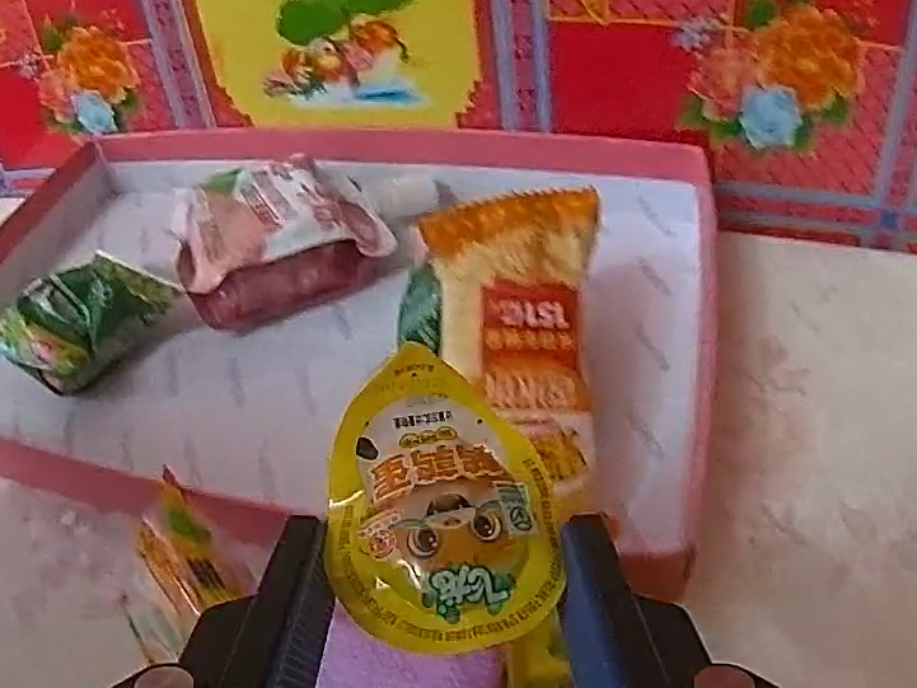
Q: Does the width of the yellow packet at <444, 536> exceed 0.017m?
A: Yes.
